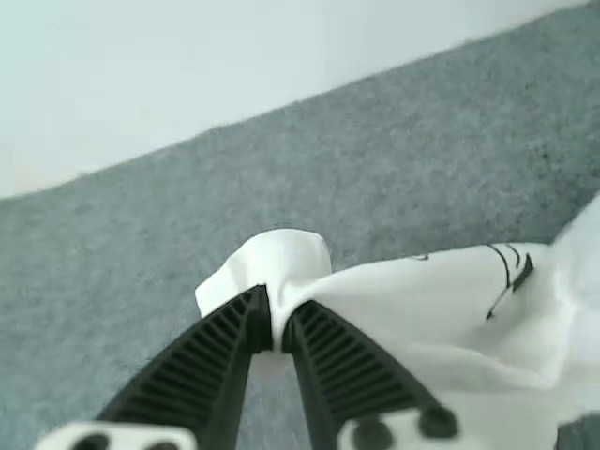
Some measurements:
| distance from camera to point (245, 414) | 33.7 centimetres |
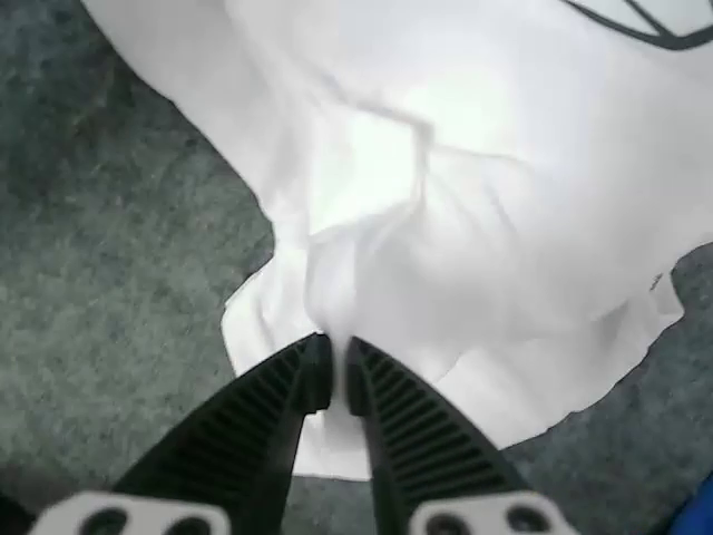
| distance from camera to point (106, 377) | 20.7 centimetres |
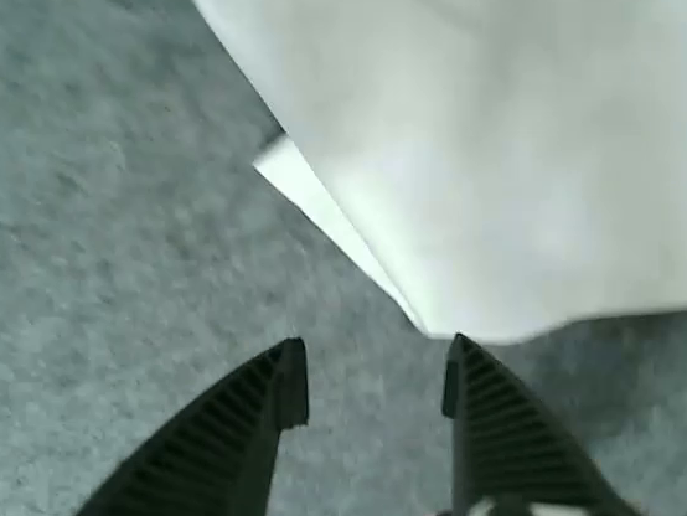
| distance from camera to point (619, 283) | 20.6 centimetres |
